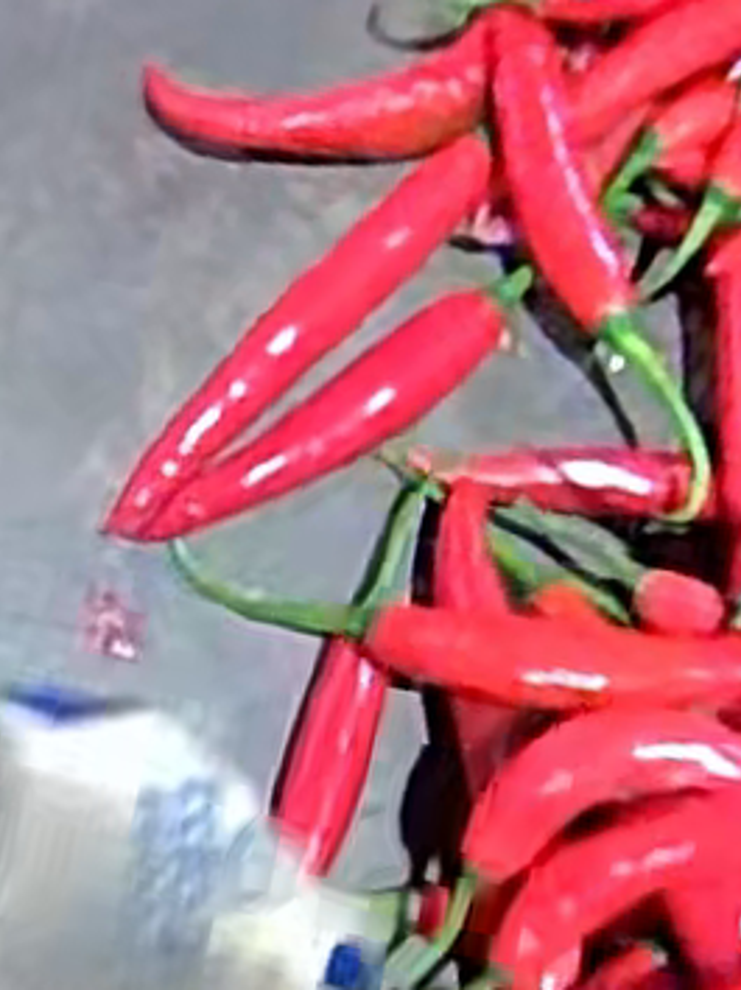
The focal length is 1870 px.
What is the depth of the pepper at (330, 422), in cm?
46.5
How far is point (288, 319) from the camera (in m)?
0.466
